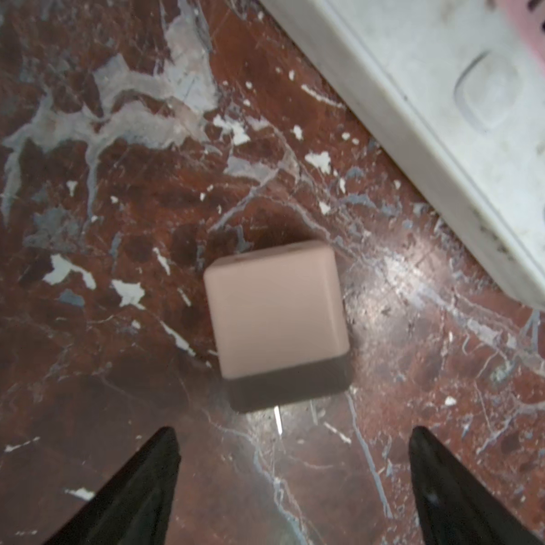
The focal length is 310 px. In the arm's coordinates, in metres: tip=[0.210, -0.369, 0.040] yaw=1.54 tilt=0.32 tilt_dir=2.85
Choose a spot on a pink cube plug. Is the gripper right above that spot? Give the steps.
Pink cube plug: pixel (274, 320)
Spot straight below the gripper: (284, 392)
Gap right in the picture ≈ -0.004 m
Gap up in the picture ≈ 0.037 m
Picture right, in the arm's axes = (cos(yaw), sin(yaw)) = (cos(1.54), sin(1.54)) = (0.031, 1.000)
Picture up, in the arm's axes = (-sin(yaw), cos(yaw)) = (-1.000, 0.031)
Move = gap right × picture right + gap up × picture up = -0.004 × (0.031, 1.000) + 0.037 × (-1.000, 0.031) = (-0.037, -0.003) m
Goal = tip + move = (0.210, -0.369) + (-0.037, -0.003) = (0.173, -0.372) m
Distance to move = √((-0.037)² + (-0.003)²) = 0.037 m
Lined up (within 0.02 m)? 0.037 ≥ 0.02, so no
